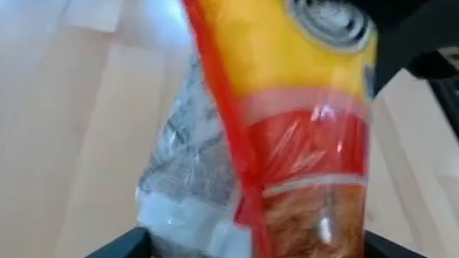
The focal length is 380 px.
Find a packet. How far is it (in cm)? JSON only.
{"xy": [253, 183], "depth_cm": 8.1}
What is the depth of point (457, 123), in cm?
37.3
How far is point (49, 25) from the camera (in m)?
0.317
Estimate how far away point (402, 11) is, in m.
0.127
